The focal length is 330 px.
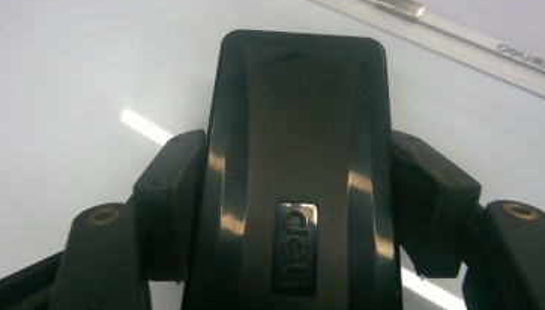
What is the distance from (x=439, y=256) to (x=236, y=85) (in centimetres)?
6.3

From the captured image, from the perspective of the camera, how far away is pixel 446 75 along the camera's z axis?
0.425ft

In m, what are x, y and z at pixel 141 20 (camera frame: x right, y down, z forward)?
(-0.055, -0.057, 0.137)

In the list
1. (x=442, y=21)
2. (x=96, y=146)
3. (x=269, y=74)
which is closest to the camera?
(x=269, y=74)

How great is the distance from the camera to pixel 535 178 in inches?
4.55

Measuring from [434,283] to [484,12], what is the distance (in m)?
0.125

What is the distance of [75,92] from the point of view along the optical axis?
0.123 meters

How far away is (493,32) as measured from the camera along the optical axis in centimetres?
14.7

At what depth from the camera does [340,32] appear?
0.137 metres

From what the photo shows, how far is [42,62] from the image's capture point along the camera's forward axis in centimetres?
12.8

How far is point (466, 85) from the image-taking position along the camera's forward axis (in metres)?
0.128

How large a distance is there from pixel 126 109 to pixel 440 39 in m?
0.128

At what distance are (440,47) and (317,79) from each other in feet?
0.254

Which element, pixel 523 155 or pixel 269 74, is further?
pixel 523 155

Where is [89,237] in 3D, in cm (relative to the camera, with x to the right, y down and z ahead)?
(-3.3, 1.5, 5.7)

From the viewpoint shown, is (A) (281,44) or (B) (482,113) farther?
(B) (482,113)

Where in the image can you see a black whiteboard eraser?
[299,164]

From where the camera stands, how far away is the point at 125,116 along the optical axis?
119 millimetres
